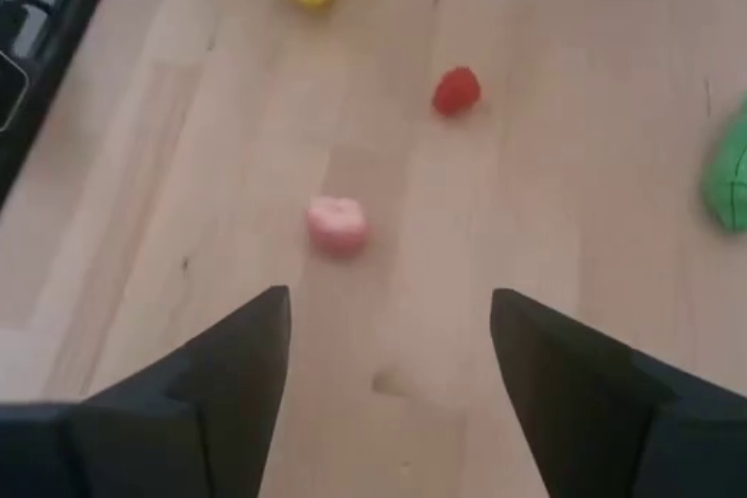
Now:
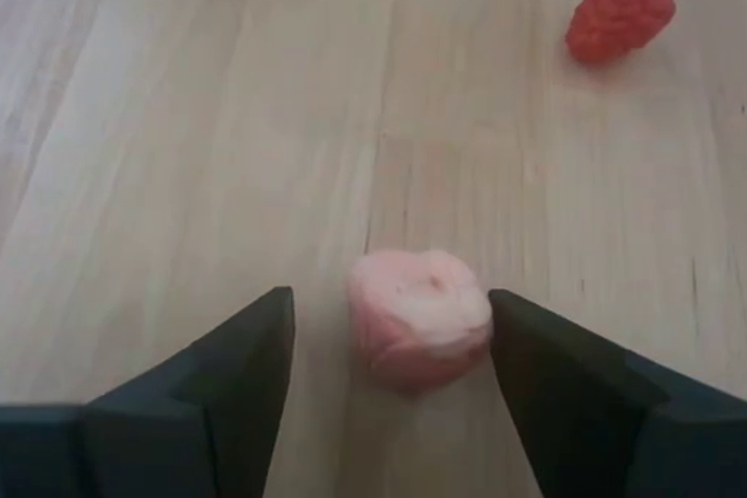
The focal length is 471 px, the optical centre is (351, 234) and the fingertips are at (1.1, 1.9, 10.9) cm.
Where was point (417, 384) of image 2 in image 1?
[335, 254]
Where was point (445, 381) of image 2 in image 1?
[349, 254]
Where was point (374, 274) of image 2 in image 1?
[316, 205]
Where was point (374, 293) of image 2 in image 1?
[314, 211]
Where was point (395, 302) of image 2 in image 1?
[321, 214]
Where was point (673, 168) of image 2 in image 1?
[475, 169]
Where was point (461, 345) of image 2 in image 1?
[344, 230]
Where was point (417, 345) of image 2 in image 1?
[327, 230]
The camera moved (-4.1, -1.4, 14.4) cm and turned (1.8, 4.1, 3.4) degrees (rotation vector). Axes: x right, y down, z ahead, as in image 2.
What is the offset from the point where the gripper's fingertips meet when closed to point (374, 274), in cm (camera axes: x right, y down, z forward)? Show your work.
In image 1: (316, 205)
Lens distortion: small
Corrected for the turn = (316, 205) rotated by (-1.8, -4.1, -3.4) degrees = (281, 223)
Shift in x = 281 − 374 = -93 px
Pixels from centre = 281 − 351 = -70 px
Depth = (focal length × move right − pixels from centre × move ahead) / shift = (471 × (-4.1) − (-70) × 14.4) / (-93) = (-1931.1 − (-1008)) / (-93) = -923.1 / (-93) = 9.9 cm
Right of the camera = (x − centre x) × depth / focal length = (374 − 351) × 9.9 / 471 = 0.5 cm
Down from the camera = (y − centre y) × depth / focal length = (274 − 234) × 9.9 / 471 = 0.8 cm
Offset = (right, down, depth) − fingertips = (0.5, 0.8, 9.9) − (1.1, 1.9, 10.9) = (-0.6, -1.1, -1.0) cm
Between the fingers? maybe
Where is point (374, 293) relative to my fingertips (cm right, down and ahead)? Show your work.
In image 1: (314, 211)
Lens distortion: small
Corrected for the turn = (314, 211) rotated by (-1.8, -4.1, -3.4) degrees = (279, 229)
Shift in x = 279 − 374 = -95 px
Pixels from centre = 279 − 351 = -72 px
Depth = (focal length × move right − pixels from centre × move ahead) / shift = (471 × (-4.1) − (-72) × 14.4) / (-95) = (-1931.1 − (-1036.8)) / (-95) = -894.3 / (-95) = 9.4 cm
Right of the camera = (x − centre x) × depth / focal length = (374 − 351) × 9.4 / 471 = 0.5 cm
Down from the camera = (y − centre y) × depth / focal length = (293 − 234) × 9.4 / 471 = 1.2 cm
Offset = (right, down, depth) − fingertips = (0.5, 1.2, 9.4) − (1.1, 1.9, 10.9) = (-0.6, -0.7, -1.5) cm
Between the fingers? maybe
